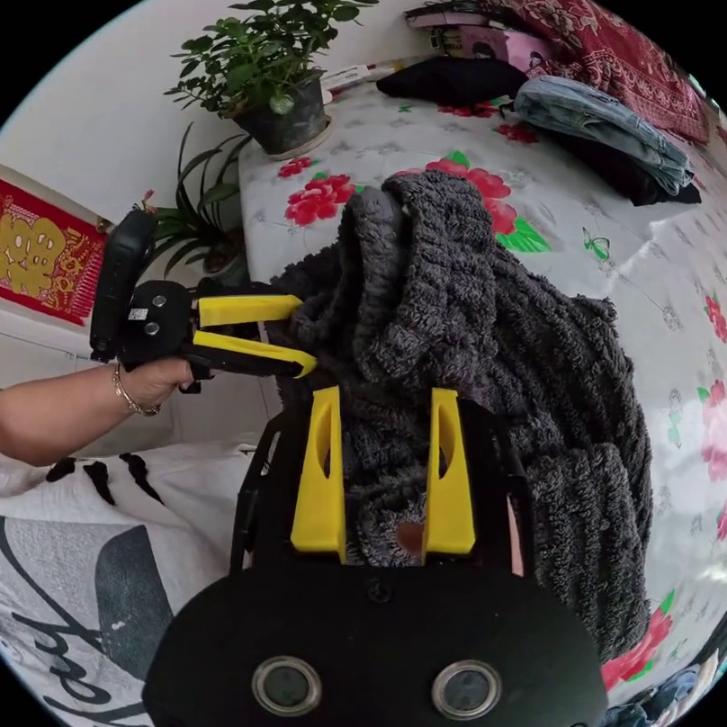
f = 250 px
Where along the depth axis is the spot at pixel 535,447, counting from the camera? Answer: Roughly 150 mm.
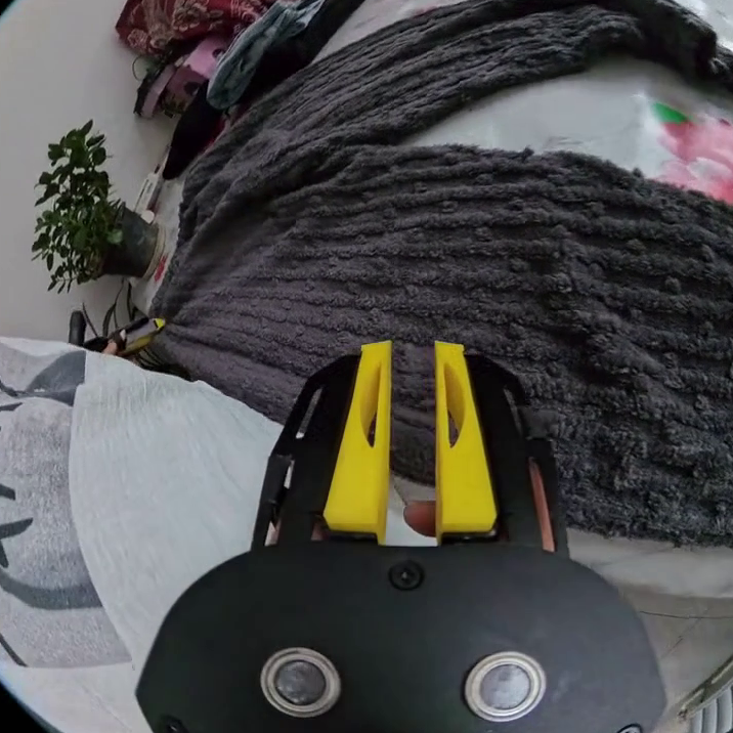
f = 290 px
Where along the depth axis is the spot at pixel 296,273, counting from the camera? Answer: Roughly 294 mm.
